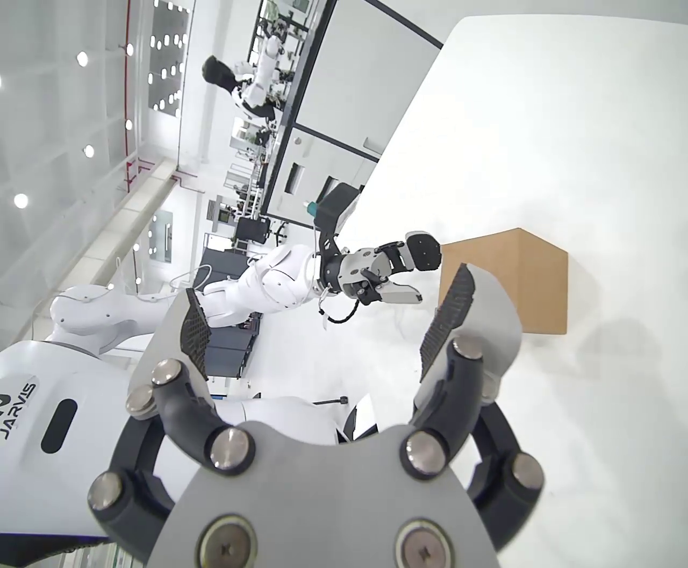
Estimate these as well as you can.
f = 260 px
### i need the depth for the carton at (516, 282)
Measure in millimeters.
211 millimeters

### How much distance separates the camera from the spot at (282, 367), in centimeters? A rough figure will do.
303 centimeters

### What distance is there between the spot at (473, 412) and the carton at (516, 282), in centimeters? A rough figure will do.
19 centimeters

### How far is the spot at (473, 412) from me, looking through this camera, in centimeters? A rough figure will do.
7 centimeters

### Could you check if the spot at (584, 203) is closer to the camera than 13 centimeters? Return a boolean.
false

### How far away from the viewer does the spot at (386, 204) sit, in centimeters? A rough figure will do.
58 centimeters

